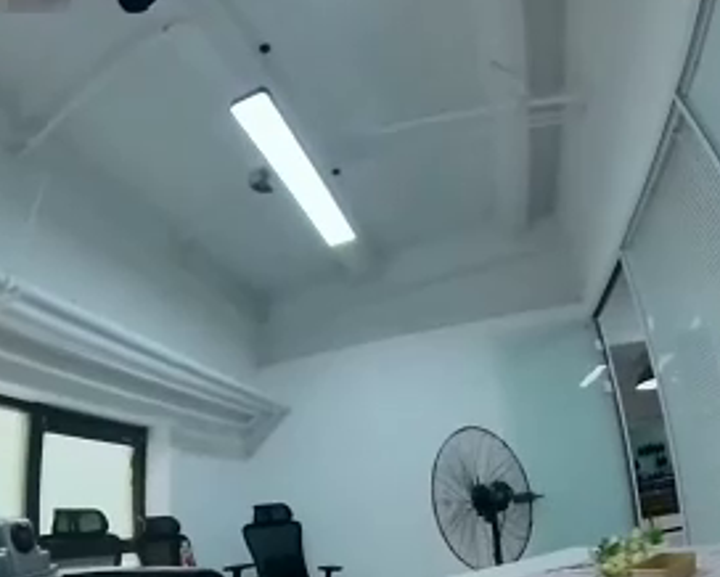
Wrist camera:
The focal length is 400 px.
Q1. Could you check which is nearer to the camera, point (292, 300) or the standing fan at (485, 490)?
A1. standing fan at (485, 490)

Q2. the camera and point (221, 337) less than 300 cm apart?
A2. no

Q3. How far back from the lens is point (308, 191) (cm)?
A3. 244.7

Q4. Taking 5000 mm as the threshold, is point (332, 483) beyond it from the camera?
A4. no

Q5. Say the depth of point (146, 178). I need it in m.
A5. 2.835

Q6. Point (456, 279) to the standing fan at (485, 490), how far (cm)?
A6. 215.1

